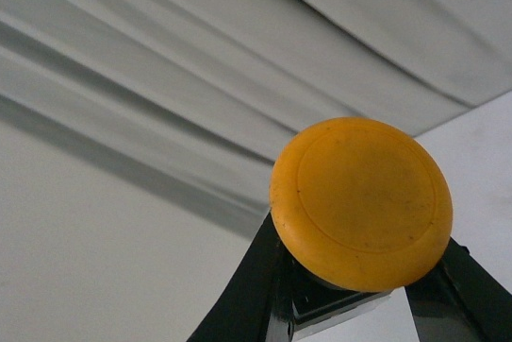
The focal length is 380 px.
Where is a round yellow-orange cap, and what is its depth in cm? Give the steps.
Location: (360, 203)
Edge pixels: (271, 204), (451, 204)
Span in the image = 451 − 271 = 180 px
Actual span ≈ 3.6 cm
Depth = focal length × actual span ÷ span in the image = 380 × 3.6 ÷ 180 = 7.6 cm
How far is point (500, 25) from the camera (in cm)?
36.5
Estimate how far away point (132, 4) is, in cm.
43.4
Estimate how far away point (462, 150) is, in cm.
48.4
